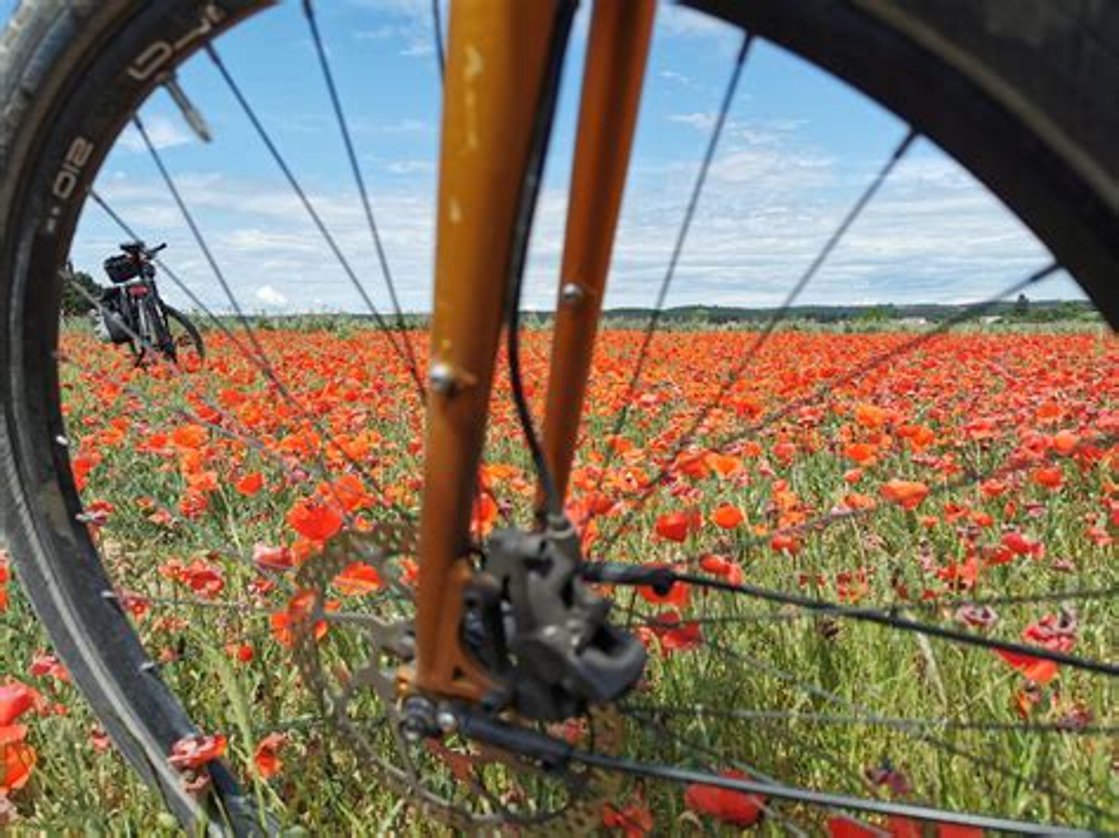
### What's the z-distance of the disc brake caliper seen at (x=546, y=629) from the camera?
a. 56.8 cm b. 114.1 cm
a.

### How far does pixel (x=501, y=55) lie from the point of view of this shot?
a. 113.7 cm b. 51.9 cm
b.

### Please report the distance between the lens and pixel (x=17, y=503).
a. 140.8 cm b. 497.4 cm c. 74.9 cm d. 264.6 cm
c.

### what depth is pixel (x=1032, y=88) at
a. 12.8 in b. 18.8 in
b.

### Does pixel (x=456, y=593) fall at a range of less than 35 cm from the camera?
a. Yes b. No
b.

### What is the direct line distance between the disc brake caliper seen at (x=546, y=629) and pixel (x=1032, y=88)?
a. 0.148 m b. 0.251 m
b.

